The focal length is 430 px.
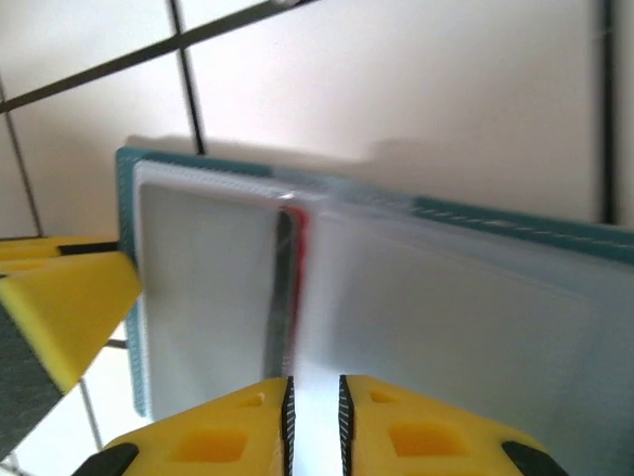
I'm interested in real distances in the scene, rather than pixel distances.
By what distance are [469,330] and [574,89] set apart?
0.167 feet

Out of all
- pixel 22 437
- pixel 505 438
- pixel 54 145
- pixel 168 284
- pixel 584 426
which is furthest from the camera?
pixel 54 145

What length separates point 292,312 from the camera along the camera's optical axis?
11.2 centimetres

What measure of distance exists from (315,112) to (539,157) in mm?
52

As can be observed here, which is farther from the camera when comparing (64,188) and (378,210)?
(64,188)

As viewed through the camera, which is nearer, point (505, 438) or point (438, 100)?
point (505, 438)

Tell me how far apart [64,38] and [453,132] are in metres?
0.134

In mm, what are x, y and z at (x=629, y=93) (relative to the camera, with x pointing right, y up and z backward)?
(56, 26, -78)

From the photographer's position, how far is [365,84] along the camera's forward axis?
0.326 feet

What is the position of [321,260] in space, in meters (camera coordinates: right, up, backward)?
(0.001, -0.005, -0.103)

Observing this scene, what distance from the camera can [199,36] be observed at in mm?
117

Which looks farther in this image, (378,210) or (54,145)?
(54,145)

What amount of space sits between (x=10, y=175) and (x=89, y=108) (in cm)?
6.5

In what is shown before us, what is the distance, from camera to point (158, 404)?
6.04 inches

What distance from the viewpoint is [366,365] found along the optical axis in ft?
0.340

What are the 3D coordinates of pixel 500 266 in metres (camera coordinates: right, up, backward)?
(0.036, -0.006, -0.085)

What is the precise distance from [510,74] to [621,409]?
0.226ft

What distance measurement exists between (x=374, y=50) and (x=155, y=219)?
81mm

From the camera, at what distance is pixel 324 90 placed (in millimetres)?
104

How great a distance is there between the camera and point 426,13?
90 mm

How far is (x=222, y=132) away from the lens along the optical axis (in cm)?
12.2

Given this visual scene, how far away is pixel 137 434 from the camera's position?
66mm

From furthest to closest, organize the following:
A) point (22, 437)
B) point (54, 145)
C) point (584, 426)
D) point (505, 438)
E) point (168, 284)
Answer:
point (54, 145), point (168, 284), point (22, 437), point (584, 426), point (505, 438)
